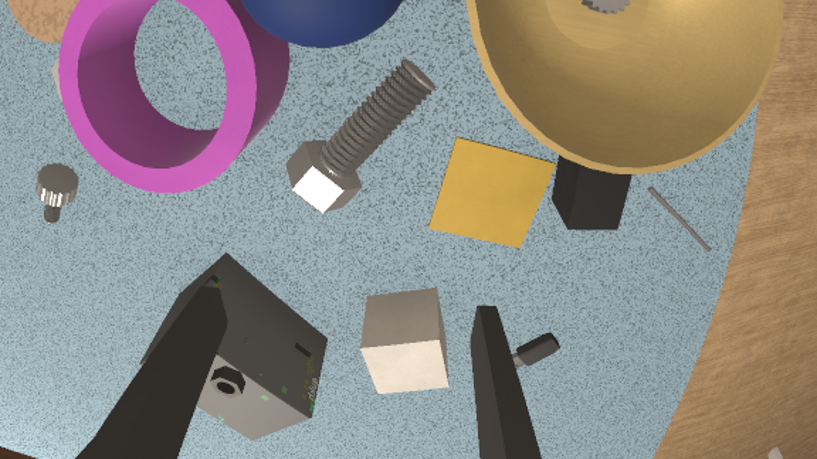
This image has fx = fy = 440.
Q1. To center the roll of tape near 121,99 on the gripper's axis, what sideways and vertical motion is required, in cm?
A1. 12.9cm left, 3.4cm up

Q2. To center the nut near 229,377 on the gripper's axis, what sideways and vertical motion is required, in cm?
A2. 7.7cm left, 10.0cm down

Q3. To center the block near 404,342 on the gripper's axis, what sideways and vertical motion is required, in cm?
A3. 1.3cm right, 9.8cm down

Q4. To center the point at 233,412 on the gripper's axis, what sideways and vertical motion is required, in cm?
A4. 9.0cm left, 14.6cm down

Q5. To center the bowl near 643,55 on the gripper's axis, what sideways and vertical motion is required, in cm?
A5. 12.6cm right, 5.2cm up

Q6. how much do we shift the wrist sideways to center the fingers on the tile near 490,193
Answer in cm.
A6. 5.6cm right

Q7. In the approach direction, what's the distance between the fingertips and the bowl near 643,55, in cm?
A7. 11.9cm

Q8. Does the TCP fall short of the nut near 229,377 after 10cm along its heading?
A8. no

